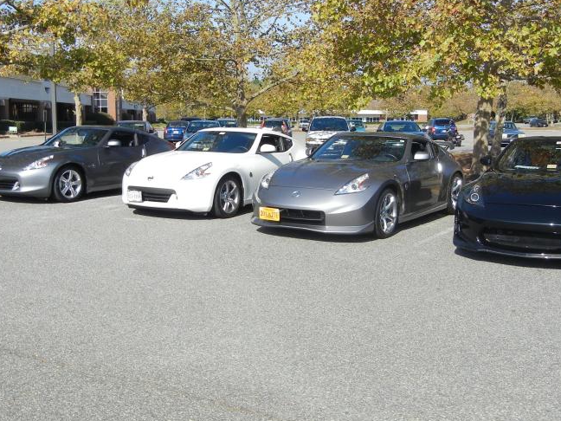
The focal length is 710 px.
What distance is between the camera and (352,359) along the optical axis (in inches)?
187

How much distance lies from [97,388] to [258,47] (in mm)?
17928

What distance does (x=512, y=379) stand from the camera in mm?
4431

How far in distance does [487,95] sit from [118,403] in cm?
1070

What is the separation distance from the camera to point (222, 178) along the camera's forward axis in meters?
10.9

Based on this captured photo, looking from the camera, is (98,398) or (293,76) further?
(293,76)

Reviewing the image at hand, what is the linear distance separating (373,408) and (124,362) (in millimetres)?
1668

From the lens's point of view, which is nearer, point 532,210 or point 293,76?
point 532,210

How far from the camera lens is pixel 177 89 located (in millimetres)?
22383

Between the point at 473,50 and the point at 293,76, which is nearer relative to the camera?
the point at 473,50

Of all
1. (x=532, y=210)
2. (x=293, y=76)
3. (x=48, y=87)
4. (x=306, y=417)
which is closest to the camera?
(x=306, y=417)

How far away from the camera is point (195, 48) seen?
70.2ft

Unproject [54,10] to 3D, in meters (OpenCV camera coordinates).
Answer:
(-4.52, -3.98, 14.06)

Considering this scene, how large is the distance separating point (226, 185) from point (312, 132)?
73.6 feet

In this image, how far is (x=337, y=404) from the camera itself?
157 inches

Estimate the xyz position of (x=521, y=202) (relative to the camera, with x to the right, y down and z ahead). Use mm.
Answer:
(2689, -90, 7975)

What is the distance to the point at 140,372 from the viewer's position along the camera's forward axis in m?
4.41

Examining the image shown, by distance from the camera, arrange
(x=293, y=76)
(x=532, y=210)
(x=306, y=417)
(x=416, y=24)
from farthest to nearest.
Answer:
(x=293, y=76)
(x=416, y=24)
(x=532, y=210)
(x=306, y=417)

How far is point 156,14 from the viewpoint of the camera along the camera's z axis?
2212 centimetres

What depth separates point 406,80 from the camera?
12.7 meters

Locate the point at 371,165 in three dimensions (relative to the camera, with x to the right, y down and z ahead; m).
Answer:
(1.28, -0.64, 9.97)

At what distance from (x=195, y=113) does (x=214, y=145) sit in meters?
67.0

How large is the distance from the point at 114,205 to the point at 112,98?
67.5 meters
